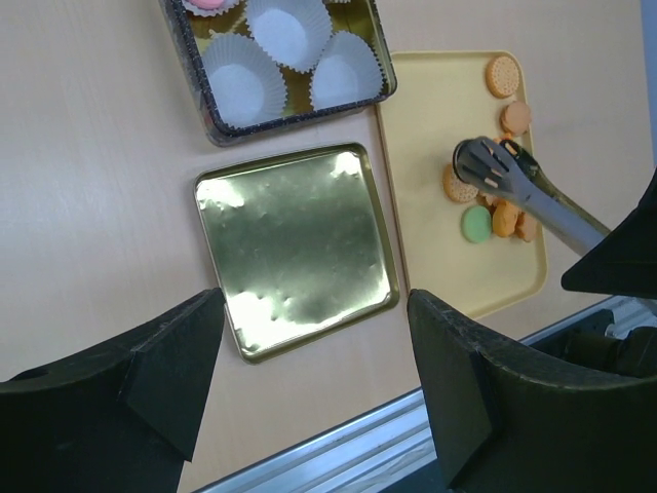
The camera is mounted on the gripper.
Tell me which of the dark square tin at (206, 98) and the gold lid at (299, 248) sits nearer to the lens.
The dark square tin is in front.
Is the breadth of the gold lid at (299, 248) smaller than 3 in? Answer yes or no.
No.
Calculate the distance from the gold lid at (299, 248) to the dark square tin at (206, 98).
6.0 in
